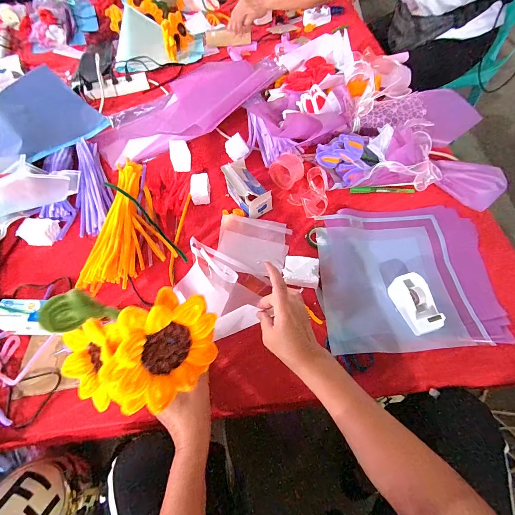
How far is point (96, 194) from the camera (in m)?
0.66
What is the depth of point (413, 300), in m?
0.47
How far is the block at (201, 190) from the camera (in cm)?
64.9
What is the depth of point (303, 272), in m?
0.52
